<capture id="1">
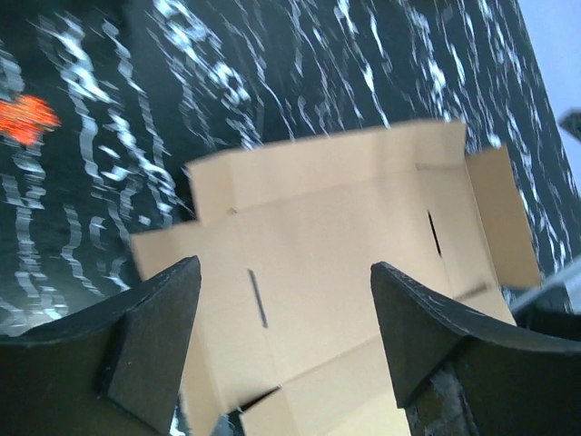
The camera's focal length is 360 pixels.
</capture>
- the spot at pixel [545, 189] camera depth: 58 centimeters
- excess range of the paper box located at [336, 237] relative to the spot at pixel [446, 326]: 32 centimeters
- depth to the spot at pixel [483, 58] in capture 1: 55 centimeters
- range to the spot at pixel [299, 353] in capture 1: 37 centimeters
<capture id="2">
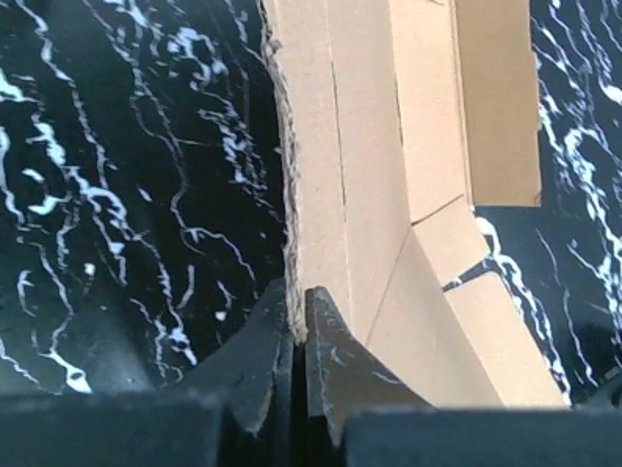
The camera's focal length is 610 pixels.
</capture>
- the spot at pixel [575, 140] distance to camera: 57 centimeters
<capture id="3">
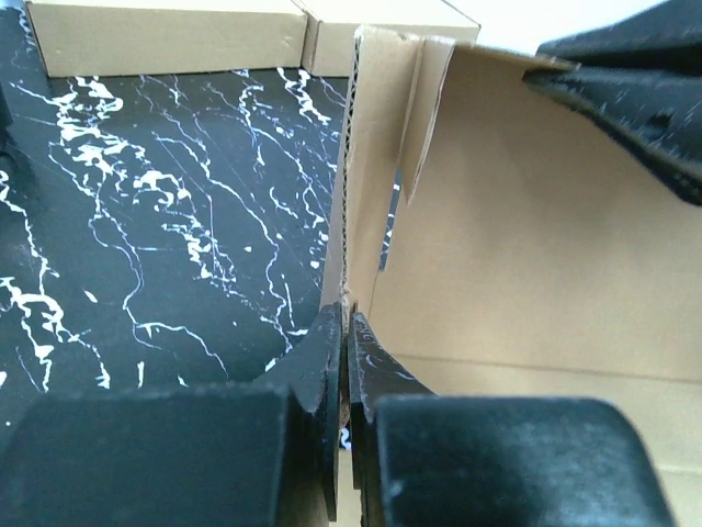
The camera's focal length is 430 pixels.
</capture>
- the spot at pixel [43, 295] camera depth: 25 centimeters
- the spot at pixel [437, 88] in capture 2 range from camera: 48 centimeters
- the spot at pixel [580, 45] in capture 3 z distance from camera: 14 centimeters
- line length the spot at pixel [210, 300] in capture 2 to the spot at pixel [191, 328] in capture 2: 2 centimeters
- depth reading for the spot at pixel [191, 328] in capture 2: 41 centimeters
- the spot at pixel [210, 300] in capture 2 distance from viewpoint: 42 centimeters
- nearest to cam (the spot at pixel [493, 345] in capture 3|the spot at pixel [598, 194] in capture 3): the spot at pixel [598, 194] in capture 3
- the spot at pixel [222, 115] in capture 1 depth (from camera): 36 centimeters
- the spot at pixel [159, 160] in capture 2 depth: 41 centimeters
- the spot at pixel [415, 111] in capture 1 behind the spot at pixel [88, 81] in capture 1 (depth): 16 centimeters
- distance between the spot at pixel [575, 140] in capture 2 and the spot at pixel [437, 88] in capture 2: 18 centimeters
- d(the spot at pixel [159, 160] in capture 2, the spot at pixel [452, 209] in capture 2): 24 centimeters
